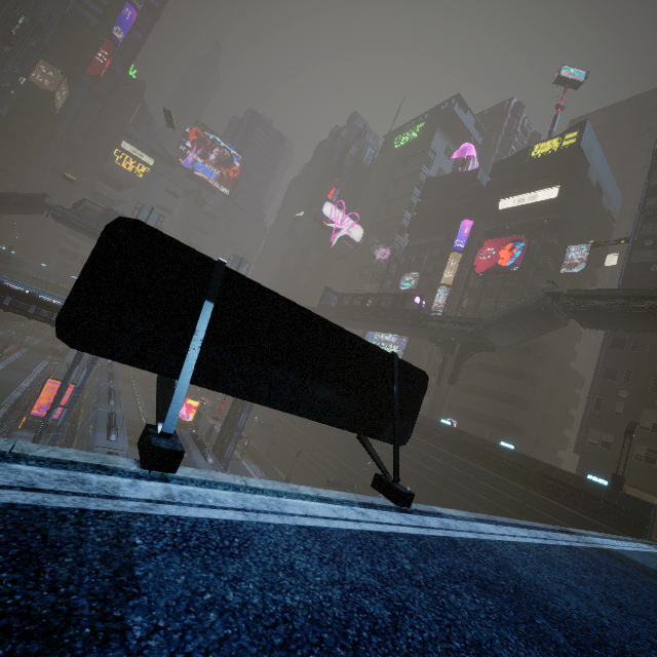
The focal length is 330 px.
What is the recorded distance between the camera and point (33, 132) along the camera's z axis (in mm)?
77000

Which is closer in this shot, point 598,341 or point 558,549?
point 558,549

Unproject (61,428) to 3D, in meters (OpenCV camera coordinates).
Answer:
(-19.50, 7.30, 23.95)

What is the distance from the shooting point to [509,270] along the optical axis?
133 ft

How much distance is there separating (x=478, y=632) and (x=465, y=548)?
7.99 ft

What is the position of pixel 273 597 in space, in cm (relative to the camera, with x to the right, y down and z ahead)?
(-43, 209, 255)

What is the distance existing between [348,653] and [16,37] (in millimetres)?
86855

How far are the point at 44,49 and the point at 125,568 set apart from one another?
9471 cm

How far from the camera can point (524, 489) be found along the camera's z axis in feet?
75.4

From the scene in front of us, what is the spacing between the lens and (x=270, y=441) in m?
48.4

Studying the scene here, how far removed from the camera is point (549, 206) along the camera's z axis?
4284 centimetres

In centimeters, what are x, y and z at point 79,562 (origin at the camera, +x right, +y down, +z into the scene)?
(-165, 155, 218)

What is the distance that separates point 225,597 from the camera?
2363mm

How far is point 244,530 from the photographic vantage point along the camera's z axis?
334cm

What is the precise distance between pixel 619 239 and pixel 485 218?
787 inches

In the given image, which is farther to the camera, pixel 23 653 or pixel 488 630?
pixel 488 630

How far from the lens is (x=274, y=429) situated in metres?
48.4

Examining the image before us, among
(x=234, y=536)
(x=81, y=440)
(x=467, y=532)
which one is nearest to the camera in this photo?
(x=234, y=536)

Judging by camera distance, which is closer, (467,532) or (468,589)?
(468,589)

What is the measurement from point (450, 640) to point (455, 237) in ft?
199

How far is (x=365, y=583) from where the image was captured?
3248mm

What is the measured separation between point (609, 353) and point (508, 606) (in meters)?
35.7

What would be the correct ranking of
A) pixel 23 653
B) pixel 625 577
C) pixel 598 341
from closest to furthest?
pixel 23 653
pixel 625 577
pixel 598 341
